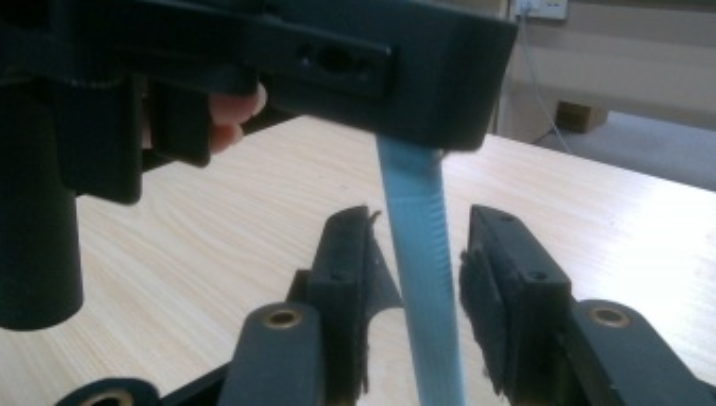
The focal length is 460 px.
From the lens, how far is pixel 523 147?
505 mm

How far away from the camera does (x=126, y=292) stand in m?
0.328

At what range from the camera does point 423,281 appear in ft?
0.282

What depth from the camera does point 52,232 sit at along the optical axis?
0.157 m

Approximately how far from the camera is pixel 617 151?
1.924 m

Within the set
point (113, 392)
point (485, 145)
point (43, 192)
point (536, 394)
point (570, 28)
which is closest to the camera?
point (113, 392)

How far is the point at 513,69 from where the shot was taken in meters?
1.628

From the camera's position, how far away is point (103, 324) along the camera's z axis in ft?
0.991

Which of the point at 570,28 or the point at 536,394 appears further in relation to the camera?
the point at 570,28

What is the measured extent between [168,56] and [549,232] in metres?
0.341

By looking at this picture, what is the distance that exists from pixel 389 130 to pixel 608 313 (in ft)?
0.158

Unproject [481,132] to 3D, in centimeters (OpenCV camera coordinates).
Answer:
(2.4, -1.4, 8.9)

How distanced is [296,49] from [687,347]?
287 millimetres

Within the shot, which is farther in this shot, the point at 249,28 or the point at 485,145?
the point at 485,145

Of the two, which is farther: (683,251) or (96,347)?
(683,251)

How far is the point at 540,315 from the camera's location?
0.237 ft

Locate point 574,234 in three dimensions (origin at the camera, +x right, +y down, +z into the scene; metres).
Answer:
(0.172, 0.025, 0.357)

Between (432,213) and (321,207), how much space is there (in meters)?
0.322

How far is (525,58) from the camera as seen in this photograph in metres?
1.579

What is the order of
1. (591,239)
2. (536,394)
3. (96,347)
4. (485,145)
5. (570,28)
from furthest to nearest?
(570,28) → (485,145) → (591,239) → (96,347) → (536,394)

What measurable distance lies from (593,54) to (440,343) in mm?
1608

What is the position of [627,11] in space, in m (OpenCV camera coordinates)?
(0.793, -0.562, 1.324)

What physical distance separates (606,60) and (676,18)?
0.209 metres
